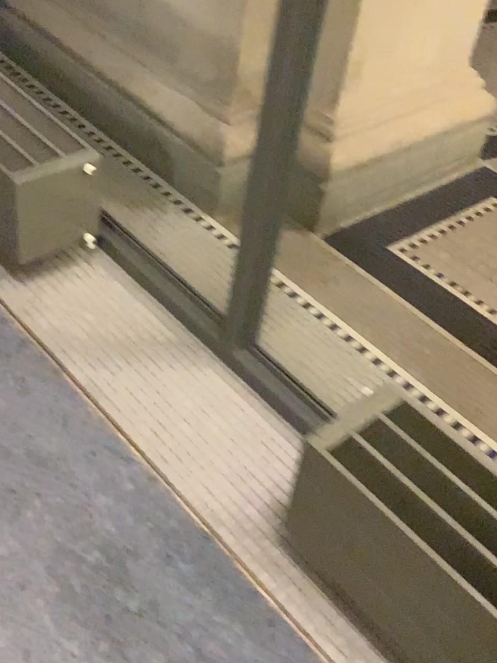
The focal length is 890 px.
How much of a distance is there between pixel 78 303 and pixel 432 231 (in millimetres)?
948

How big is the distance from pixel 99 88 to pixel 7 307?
2.79ft

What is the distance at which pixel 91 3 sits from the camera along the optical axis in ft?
7.83

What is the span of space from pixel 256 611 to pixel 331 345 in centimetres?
68

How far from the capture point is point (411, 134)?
2.28 m

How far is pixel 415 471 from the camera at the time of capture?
1300 mm

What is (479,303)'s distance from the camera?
82.9 inches

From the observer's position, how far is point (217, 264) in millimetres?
2077

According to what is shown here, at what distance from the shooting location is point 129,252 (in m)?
1.94

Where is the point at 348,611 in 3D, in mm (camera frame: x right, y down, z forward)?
(157, 435, 1448)

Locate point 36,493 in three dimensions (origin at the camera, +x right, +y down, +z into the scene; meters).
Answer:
(-0.35, 0.27, 1.53)

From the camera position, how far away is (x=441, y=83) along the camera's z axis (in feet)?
7.60

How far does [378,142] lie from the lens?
2.21m

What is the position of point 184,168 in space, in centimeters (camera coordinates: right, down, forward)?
(-17, -42, 227)

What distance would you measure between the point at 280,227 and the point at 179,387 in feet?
1.27

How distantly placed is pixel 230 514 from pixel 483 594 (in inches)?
19.7

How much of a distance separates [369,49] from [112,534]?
1.23m

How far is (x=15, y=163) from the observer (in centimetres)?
177
